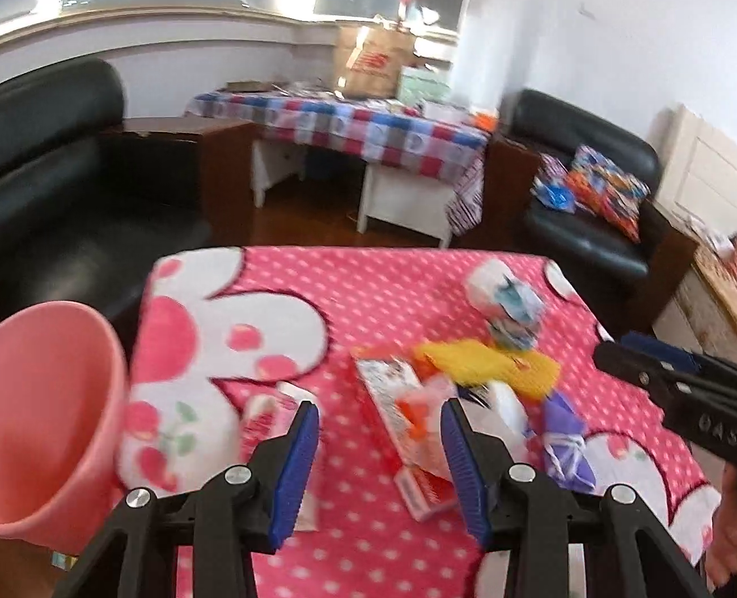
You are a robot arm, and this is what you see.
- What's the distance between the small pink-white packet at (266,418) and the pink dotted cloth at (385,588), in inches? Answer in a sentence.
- The small pink-white packet at (266,418) and the pink dotted cloth at (385,588) are 5.1 inches apart.
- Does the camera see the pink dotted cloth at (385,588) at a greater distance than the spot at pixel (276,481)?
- yes
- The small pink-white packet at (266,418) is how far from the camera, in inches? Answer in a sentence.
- Along the camera's viewing axis, the small pink-white packet at (266,418) is 7.9 inches out.
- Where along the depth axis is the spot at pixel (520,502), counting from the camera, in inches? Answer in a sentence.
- The spot at pixel (520,502) has a depth from the camera of 2.6 inches.
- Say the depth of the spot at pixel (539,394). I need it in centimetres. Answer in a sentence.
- The distance between the lens and the spot at pixel (539,394) is 28.1 centimetres.
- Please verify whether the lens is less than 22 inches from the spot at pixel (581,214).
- no
